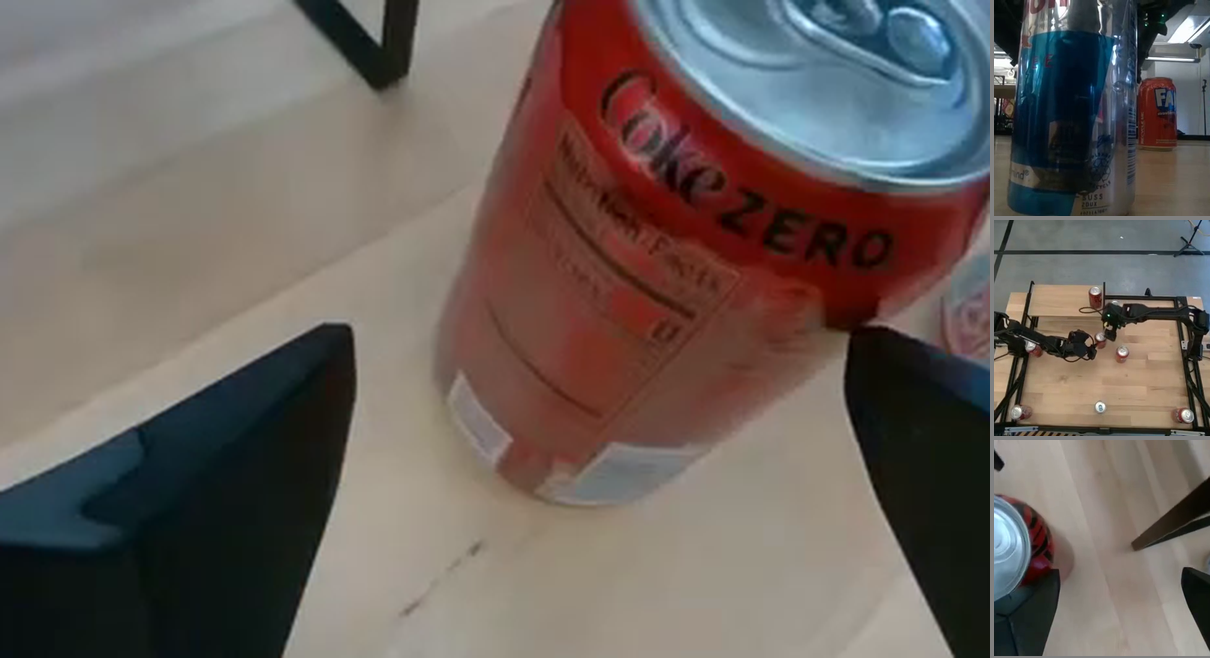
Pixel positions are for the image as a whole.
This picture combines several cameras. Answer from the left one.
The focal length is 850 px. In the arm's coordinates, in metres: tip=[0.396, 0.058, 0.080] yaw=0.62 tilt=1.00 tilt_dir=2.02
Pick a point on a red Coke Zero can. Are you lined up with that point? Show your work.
Red Coke Zero can: at (725, 181)
Spot straight below the gripper: (598, 358)
Gap right in the image ≈ 0.004 m
Gap up in the image ≈ 0.006 m
Image right, in the arm's axes = (cos(yaw), sin(yaw)) = (cos(0.62), sin(0.62)) = (0.814, 0.581)
Image up, in the arm's axes = (-sin(yaw), cos(yaw)) = (-0.581, 0.814)
Move = gap right × image right + gap up × image up = 0.004 × (0.814, 0.581) + 0.006 × (-0.581, 0.814) = (0.000, 0.007) m
Target = tip + move = (0.396, 0.058) + (0.000, 0.007) = (0.396, 0.065) m
Length of the move = √(0.000² + 0.007²) = 0.007 m
Lined up (within 0.02 m)? 0.007 < 0.02, so yes
